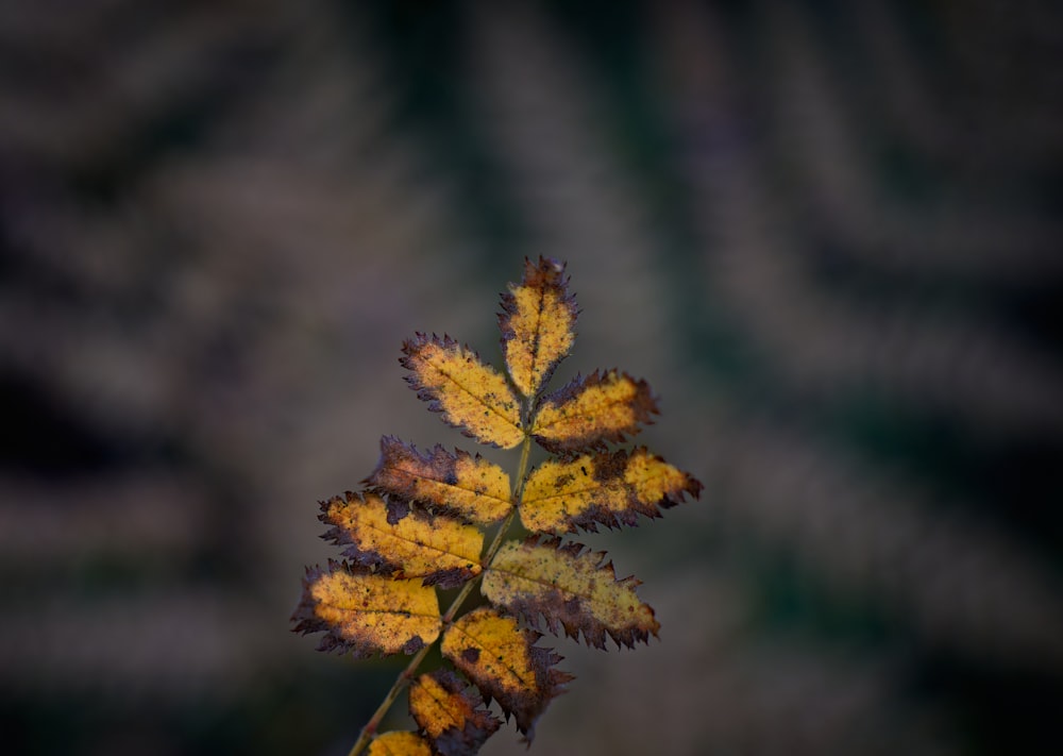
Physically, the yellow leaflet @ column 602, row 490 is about 0.019 m in length.
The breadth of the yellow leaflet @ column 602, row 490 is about 0.008 m.
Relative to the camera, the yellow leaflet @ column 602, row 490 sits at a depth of 0.101 m.
